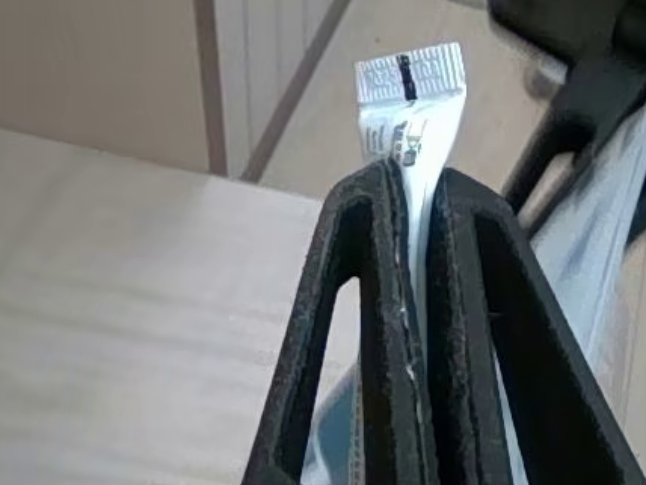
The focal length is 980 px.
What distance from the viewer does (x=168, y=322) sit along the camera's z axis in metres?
0.39

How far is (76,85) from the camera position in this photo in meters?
0.43

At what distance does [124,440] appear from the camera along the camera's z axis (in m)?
0.36

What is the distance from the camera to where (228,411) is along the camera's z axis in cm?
36.7

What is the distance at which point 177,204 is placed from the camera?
434mm

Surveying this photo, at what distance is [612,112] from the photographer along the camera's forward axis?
0.735 feet

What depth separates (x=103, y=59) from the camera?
416 millimetres
